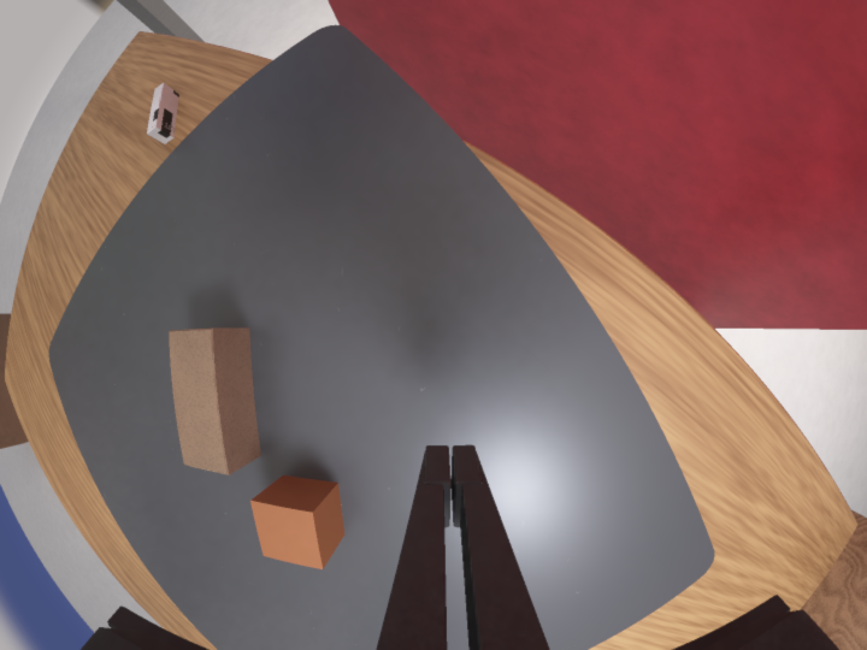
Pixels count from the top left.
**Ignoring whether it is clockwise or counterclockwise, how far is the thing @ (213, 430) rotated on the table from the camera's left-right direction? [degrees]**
roughly 88 degrees

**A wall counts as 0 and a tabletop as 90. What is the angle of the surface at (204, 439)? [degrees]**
roughly 90 degrees

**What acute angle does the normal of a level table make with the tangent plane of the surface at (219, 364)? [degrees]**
roughly 2 degrees

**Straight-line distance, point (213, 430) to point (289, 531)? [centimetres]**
roughly 6.5 cm

